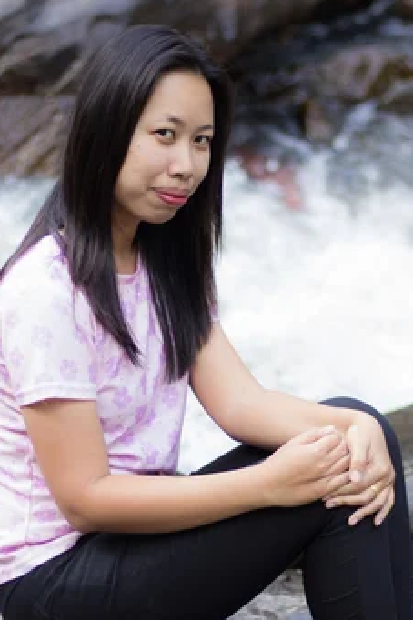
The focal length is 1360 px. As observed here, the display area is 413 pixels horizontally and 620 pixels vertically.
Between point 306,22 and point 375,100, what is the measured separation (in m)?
0.65

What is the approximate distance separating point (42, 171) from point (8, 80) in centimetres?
43

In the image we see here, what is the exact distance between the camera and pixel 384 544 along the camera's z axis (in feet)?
7.29

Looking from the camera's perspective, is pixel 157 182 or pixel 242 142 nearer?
pixel 157 182

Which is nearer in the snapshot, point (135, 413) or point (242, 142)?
point (135, 413)

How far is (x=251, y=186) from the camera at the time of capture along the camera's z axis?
630cm

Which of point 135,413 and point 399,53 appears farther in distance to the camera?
point 399,53

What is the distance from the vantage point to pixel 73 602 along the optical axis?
2216mm

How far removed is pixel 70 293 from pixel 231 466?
1.49 ft

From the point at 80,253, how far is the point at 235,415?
0.47 m

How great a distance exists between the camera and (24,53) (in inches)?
240

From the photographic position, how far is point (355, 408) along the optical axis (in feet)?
7.86

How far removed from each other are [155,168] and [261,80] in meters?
4.75

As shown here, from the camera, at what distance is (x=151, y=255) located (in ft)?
8.02

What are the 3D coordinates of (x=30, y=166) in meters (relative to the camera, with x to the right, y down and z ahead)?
(-0.78, -0.64, 6.10)

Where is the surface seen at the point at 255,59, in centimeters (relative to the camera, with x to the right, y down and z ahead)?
(25, -127, 698)

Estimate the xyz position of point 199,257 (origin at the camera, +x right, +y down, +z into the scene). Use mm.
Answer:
(-13, -96, 2500)

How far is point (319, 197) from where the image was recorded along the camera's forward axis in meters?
6.25

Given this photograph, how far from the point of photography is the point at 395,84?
695 cm

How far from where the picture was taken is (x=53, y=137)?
6.13m

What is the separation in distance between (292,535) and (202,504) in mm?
155
